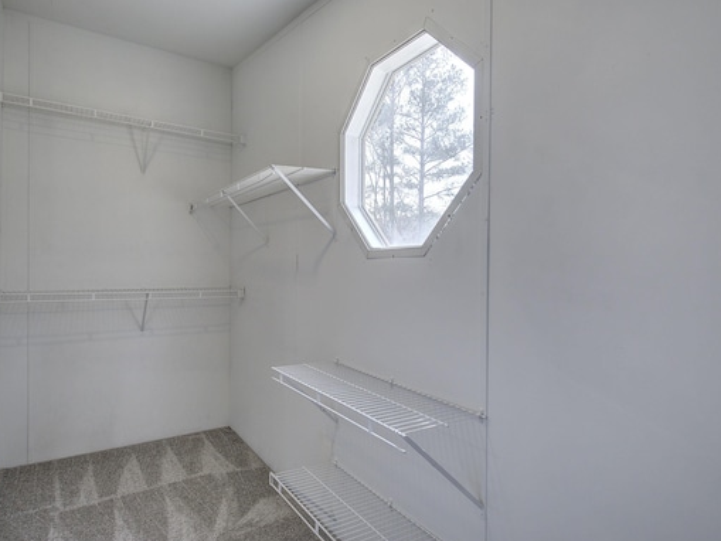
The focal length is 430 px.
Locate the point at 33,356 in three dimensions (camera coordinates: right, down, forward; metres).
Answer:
(-2.03, 0.53, 2.58)

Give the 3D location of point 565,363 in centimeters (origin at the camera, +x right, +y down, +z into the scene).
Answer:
(55, 25, 119)

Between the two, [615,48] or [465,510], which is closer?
[615,48]

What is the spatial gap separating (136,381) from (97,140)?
165 cm

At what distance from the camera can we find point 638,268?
1047mm

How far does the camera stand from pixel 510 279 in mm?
1321

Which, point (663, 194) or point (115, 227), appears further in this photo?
point (115, 227)

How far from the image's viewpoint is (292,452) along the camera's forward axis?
246cm

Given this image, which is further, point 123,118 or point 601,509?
point 123,118

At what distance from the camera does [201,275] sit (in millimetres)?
3176

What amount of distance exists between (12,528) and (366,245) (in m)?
2.16

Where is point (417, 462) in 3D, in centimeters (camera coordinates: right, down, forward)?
(21, 73, 165)

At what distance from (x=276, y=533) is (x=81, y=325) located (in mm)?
1837

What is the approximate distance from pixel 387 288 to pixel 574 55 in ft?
3.30

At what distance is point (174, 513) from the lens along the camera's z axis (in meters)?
2.16

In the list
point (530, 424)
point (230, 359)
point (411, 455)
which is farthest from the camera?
point (230, 359)

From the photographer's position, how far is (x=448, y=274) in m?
1.52

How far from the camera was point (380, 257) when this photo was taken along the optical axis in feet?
6.01

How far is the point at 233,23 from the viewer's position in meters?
2.58

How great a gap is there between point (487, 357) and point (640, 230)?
57 cm

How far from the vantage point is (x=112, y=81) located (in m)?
2.83

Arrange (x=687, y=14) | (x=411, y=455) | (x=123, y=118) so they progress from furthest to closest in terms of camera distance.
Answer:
(x=123, y=118) → (x=411, y=455) → (x=687, y=14)

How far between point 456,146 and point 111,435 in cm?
285
